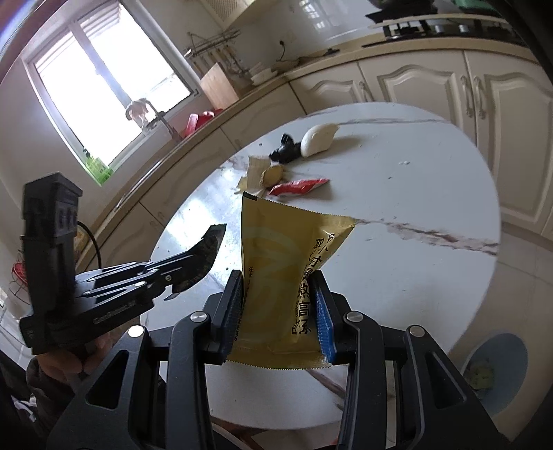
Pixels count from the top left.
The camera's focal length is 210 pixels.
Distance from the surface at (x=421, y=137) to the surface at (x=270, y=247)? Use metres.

~0.222 m

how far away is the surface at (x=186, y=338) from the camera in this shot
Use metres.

~0.062 m

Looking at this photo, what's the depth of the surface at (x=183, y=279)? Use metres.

~0.164 m

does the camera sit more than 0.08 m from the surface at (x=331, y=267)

yes

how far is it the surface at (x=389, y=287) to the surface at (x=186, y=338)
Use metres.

~0.117 m

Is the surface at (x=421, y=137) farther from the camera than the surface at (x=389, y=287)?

yes

